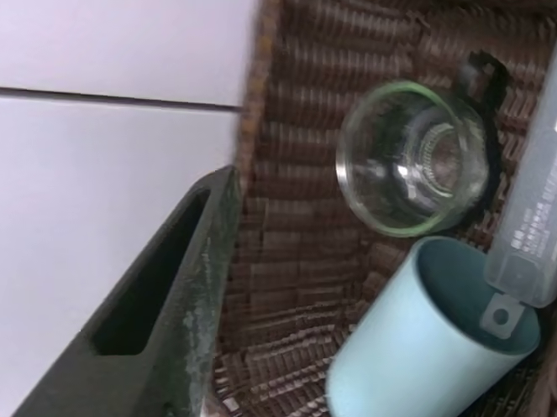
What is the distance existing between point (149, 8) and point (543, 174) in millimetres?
178

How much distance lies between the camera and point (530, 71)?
0.851 feet

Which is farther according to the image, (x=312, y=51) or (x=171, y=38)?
(x=312, y=51)

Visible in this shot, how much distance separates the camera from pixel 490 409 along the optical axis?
286 mm

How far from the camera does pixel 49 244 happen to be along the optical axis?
10.19 inches

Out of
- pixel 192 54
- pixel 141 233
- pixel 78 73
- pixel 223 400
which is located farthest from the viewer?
pixel 223 400

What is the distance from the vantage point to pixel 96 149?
25.4cm

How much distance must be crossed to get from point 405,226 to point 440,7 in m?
0.127

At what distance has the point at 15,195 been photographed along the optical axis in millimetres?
243

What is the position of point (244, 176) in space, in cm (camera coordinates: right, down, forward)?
(-1.6, -1.6, 28.7)

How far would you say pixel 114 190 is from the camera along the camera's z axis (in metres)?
0.266

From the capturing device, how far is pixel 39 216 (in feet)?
0.825

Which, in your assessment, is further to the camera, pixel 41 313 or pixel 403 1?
pixel 403 1

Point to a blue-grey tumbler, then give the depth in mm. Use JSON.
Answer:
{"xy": [393, 371], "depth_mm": 233}

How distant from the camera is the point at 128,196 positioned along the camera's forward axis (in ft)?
0.889

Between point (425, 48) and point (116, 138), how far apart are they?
17.5 cm

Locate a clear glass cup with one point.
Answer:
[409,158]

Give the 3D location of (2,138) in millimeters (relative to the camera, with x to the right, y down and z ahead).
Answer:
(-105, -27, 231)

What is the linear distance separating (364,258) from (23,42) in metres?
0.217
